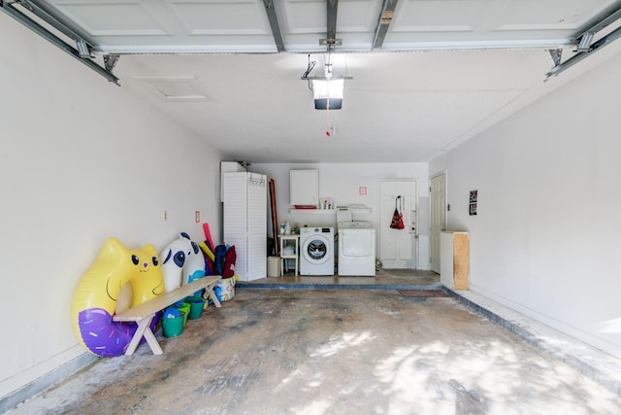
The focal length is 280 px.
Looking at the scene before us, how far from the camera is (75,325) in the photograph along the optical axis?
2.02 m

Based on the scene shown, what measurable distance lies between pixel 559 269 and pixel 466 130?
80.6 inches

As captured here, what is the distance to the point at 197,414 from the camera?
65.8 inches

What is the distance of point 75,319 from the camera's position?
202 cm

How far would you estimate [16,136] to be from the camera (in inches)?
67.4

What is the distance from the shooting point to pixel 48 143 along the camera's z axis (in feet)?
6.25

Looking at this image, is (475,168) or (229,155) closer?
(475,168)

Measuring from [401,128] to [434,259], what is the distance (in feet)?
10.3

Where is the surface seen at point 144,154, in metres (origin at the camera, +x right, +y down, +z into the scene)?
(-1.74, -0.56, 2.90)

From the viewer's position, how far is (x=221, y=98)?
2.77 meters

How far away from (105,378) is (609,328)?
3.81m

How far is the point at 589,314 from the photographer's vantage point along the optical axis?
2.28 meters

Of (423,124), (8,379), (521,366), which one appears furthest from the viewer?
(423,124)

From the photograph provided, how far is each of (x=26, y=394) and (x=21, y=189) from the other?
4.22 feet

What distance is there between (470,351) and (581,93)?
242cm

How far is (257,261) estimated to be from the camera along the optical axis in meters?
4.96

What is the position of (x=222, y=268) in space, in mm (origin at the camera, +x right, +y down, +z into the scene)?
(-1317, 917, 4148)

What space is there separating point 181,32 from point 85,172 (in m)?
1.46

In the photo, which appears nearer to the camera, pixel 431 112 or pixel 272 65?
pixel 272 65

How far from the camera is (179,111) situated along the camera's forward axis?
3.14 metres

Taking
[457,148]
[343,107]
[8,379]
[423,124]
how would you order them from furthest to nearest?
1. [457,148]
2. [423,124]
3. [343,107]
4. [8,379]

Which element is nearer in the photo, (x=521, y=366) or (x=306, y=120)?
(x=521, y=366)

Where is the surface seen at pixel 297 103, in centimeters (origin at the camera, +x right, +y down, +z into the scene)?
(-14, -108, 289)
